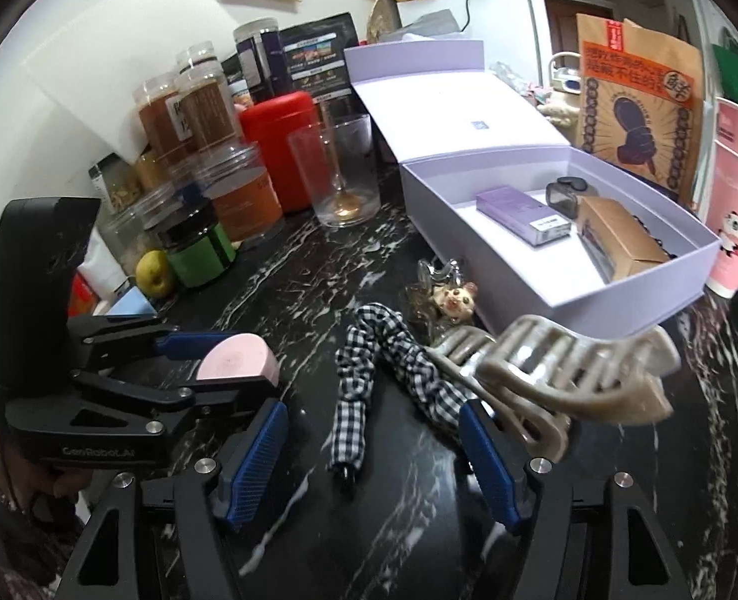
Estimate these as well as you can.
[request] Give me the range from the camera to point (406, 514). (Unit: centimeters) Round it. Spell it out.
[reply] Eleven centimetres.
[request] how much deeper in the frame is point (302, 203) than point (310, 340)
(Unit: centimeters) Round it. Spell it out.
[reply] Seventeen centimetres.
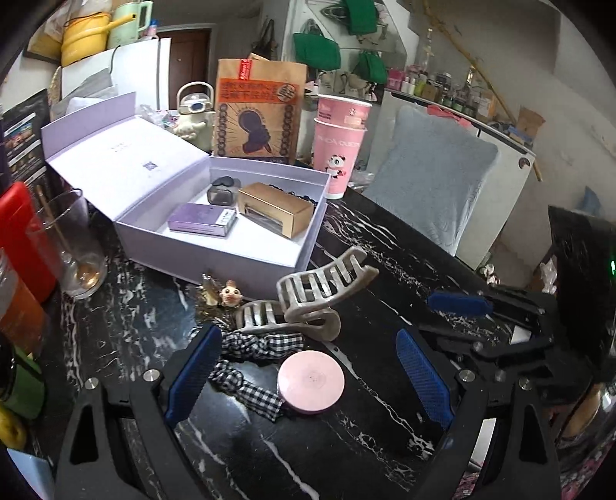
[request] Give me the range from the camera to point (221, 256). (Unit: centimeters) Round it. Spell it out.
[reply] Twenty centimetres.
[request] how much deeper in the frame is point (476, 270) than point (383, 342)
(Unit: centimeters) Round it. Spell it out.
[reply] One hundred eighteen centimetres.
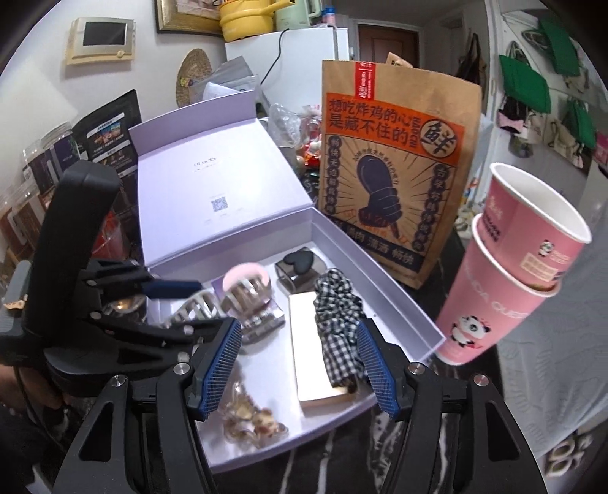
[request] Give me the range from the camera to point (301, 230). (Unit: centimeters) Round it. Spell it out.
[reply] Thirty centimetres.
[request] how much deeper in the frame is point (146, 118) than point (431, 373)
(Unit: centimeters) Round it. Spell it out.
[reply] Forty-three centimetres.
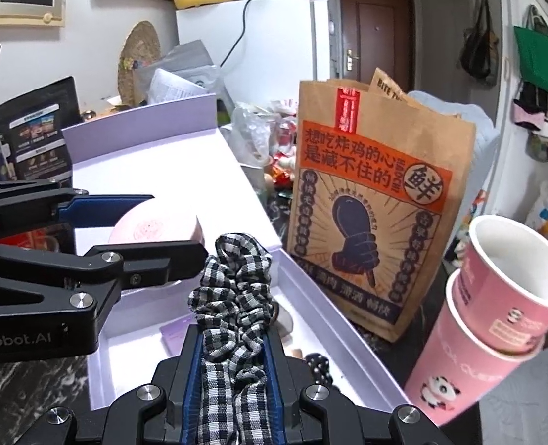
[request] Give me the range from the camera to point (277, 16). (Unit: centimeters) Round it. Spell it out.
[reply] Eighty-one centimetres.
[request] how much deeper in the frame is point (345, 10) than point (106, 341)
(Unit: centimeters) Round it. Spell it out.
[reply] Two hundred sixty-three centimetres.
